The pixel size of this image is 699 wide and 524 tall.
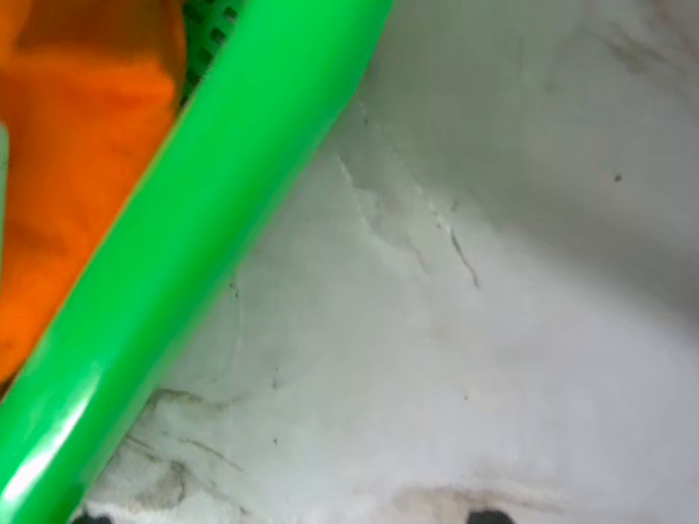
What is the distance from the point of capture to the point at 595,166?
14.8cm

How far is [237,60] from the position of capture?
0.065 metres

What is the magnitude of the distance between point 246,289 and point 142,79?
6.6cm

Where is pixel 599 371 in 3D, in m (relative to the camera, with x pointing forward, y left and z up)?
(0.150, -0.053, -0.021)

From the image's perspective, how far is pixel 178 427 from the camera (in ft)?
0.624

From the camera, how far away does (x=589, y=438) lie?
152 mm

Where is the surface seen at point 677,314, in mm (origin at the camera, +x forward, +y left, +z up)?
(144, -67, -9)

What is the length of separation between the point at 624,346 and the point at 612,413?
0.045 ft

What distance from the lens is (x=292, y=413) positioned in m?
0.177

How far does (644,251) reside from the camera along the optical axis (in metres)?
0.145

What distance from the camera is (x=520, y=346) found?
15.6cm

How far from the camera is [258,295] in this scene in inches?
7.05

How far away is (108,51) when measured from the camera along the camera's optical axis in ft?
0.427

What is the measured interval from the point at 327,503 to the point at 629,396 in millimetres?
77

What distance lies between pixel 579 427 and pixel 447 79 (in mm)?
79

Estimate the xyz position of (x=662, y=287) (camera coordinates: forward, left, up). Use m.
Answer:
(0.145, -0.065, -0.004)

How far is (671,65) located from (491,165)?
0.137 feet
